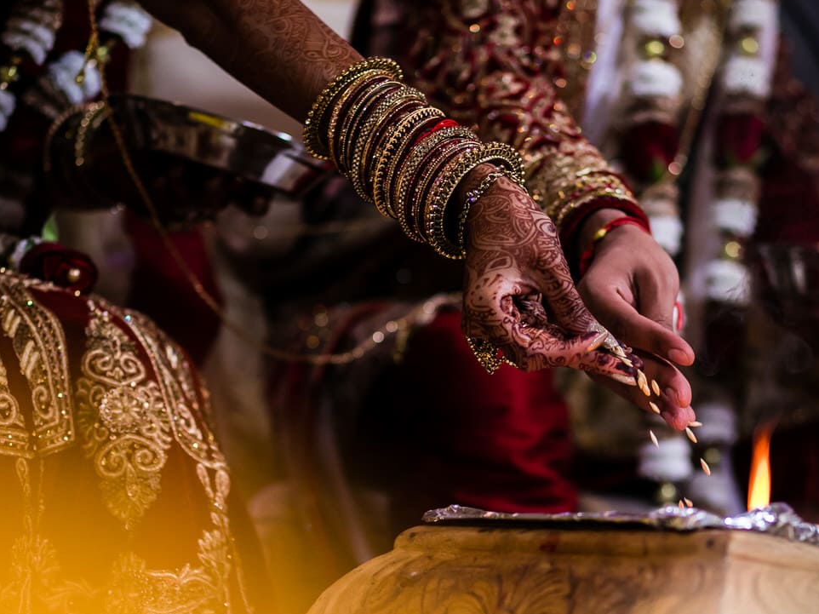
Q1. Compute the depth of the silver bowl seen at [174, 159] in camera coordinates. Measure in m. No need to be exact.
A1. Approx. 1.4 meters.

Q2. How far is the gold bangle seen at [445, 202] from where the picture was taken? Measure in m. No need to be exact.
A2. Approx. 1.1 meters.

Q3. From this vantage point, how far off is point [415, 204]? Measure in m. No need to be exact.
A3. Approx. 1.1 meters.

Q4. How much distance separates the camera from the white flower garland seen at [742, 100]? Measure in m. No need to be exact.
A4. Approx. 2.1 meters.

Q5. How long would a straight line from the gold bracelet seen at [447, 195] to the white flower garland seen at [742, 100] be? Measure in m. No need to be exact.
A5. Approx. 1.0 meters.

